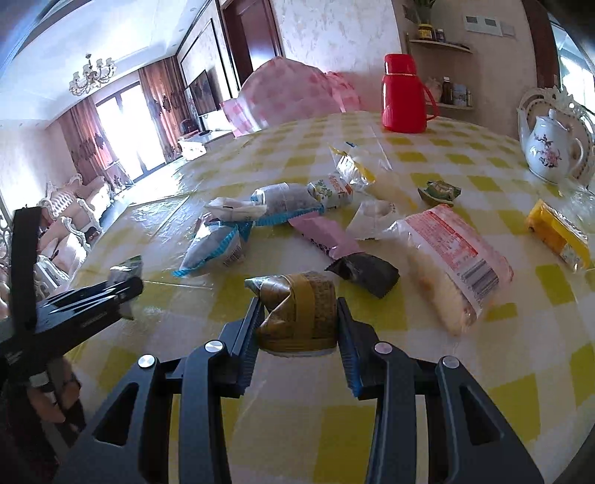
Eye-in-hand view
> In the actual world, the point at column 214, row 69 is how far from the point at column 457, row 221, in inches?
135.4 in
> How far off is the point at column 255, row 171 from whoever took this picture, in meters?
0.444 m
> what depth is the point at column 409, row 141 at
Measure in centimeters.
46.2 cm
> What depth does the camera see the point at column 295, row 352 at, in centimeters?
9.6 cm
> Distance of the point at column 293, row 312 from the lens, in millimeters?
99 mm
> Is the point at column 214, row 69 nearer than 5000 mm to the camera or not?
Yep
